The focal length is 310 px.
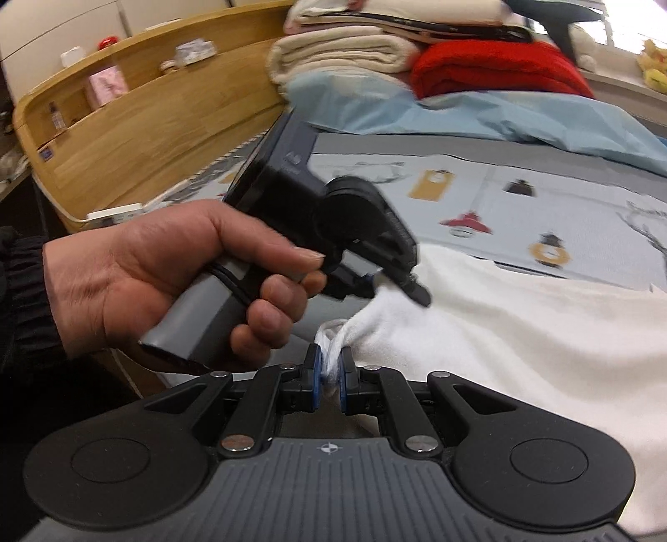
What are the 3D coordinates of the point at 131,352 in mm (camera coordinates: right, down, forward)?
(-110, 40, 144)

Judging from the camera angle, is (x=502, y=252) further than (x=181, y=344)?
Yes

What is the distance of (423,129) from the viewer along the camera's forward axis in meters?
0.780

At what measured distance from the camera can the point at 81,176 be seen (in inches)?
28.59

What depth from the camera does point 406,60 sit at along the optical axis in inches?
30.76

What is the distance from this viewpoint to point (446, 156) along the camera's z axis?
2.108 ft

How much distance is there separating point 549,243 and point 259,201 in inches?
15.92

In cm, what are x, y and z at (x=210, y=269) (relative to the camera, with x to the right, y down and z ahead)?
(-6.3, -0.6, 15.6)

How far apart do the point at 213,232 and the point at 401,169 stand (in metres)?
0.577

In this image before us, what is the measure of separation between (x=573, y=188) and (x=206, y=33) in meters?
1.301

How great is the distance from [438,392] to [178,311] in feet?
0.413

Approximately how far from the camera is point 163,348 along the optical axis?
0.428 feet

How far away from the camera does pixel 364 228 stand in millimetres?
196

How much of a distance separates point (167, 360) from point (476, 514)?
149mm

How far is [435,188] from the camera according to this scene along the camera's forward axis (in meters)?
0.547

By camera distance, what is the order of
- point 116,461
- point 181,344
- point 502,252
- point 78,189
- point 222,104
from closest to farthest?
point 116,461 < point 181,344 < point 502,252 < point 78,189 < point 222,104

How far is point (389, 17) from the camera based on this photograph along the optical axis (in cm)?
73.2

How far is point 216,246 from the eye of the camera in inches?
6.08

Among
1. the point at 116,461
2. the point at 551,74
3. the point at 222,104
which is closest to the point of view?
the point at 116,461

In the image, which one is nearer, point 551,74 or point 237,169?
point 551,74

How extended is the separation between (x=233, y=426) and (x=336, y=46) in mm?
1165

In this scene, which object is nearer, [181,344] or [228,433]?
[228,433]

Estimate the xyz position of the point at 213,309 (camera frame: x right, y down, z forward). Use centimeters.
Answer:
(-5.9, 1.4, 14.9)
